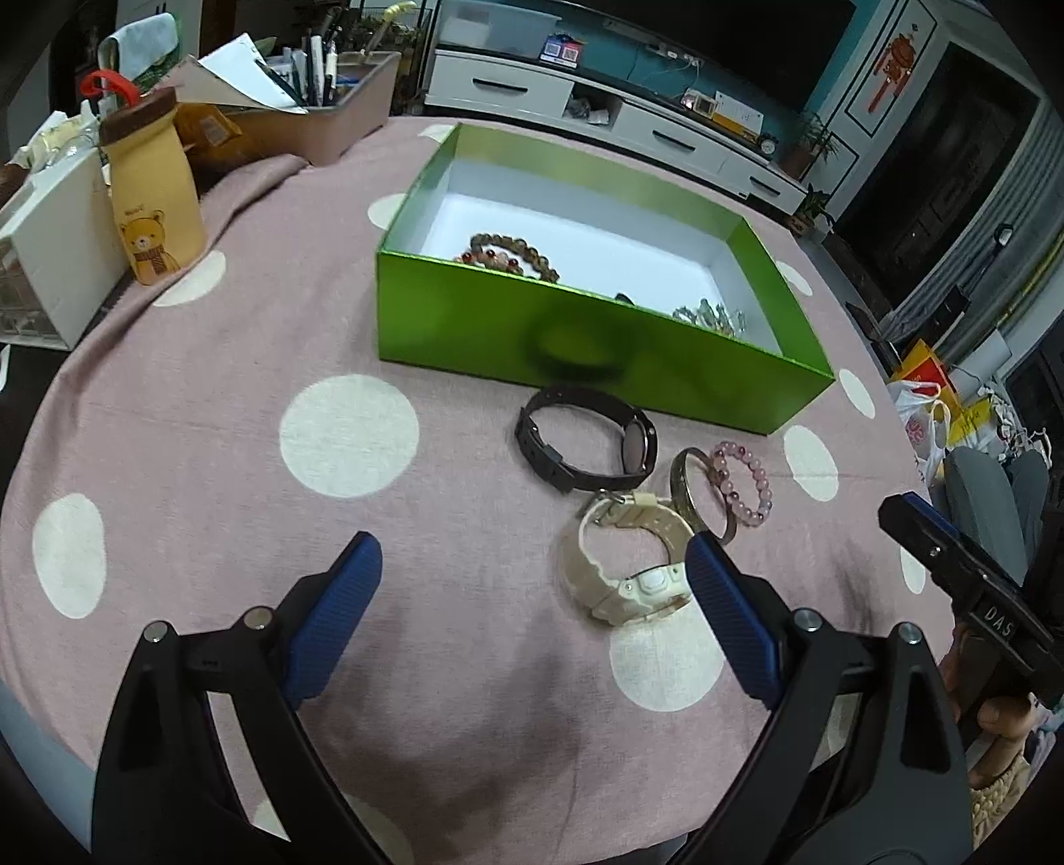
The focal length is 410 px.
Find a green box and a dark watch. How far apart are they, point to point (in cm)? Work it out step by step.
Green box: at (445, 313), depth ≈ 18.3 cm
Dark watch: at (640, 436), depth ≈ 20.2 cm
Offset in the image plane ≈ 11.1 cm
Depth offset = 20.2 − 18.3 = 1.9 cm
Straight-line distance = √(offset in the image plane² + depth offset²) = √(11.1² + 1.9²) = 11.3 cm
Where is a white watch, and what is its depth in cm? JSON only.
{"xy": [644, 596], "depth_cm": 14.6}
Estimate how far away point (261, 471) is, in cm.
16.2
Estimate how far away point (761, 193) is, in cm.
169.2
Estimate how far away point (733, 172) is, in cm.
160.8
